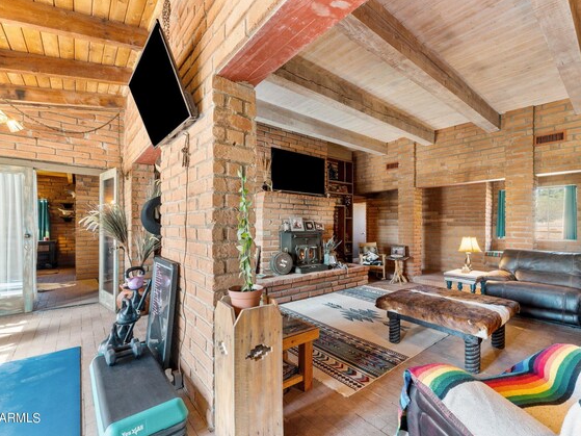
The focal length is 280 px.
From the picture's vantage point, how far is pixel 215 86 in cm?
165

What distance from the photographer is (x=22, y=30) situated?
2.59m

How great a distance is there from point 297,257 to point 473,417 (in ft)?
14.1

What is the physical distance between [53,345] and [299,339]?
8.30ft

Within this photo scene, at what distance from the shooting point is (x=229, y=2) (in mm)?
1535

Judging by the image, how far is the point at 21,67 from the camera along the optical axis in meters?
2.84

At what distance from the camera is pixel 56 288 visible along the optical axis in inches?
205

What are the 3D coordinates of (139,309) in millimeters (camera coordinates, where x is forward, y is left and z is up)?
(2131, 1113, -677)

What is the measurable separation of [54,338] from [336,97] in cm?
413

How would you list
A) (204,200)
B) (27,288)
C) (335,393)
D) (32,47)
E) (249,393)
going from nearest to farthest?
(249,393), (204,200), (335,393), (32,47), (27,288)

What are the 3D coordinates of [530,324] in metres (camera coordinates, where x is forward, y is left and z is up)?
(3.29, -2.87, -1.26)

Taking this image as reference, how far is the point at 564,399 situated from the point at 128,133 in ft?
16.0

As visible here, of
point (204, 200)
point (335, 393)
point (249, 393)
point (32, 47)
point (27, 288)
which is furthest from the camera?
point (27, 288)

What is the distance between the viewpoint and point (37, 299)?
4469mm

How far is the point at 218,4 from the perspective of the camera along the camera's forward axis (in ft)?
5.43

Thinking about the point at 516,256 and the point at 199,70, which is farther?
the point at 516,256

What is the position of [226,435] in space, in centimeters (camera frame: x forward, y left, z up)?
(144, 32, -110)

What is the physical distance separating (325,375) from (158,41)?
2684mm

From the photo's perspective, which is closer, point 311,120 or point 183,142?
point 183,142

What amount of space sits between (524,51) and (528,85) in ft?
3.45

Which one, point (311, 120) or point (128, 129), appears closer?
point (128, 129)

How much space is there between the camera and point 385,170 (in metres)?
6.52

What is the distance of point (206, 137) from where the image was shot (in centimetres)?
171
